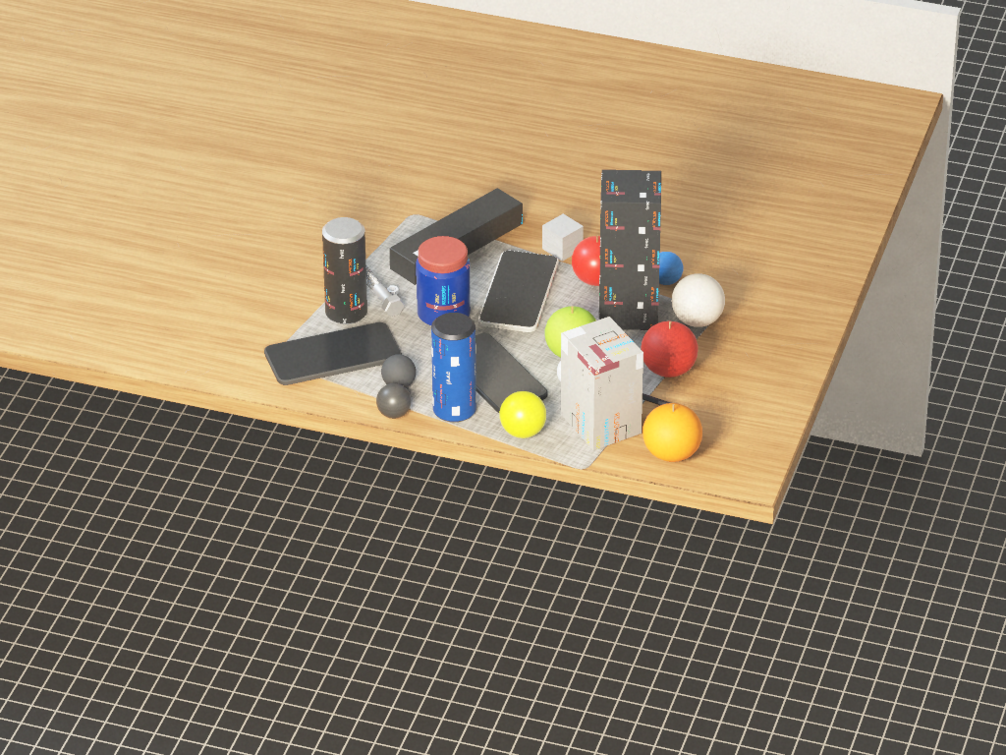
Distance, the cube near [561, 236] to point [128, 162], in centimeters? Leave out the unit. 61
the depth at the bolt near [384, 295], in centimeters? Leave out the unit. 495
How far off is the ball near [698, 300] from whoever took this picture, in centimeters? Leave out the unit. 488
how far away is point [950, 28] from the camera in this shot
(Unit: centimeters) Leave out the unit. 526
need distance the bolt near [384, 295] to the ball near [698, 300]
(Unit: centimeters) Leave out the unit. 40
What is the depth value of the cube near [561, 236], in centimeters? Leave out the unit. 502
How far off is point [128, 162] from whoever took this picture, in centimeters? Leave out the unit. 521
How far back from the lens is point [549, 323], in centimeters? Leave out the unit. 485
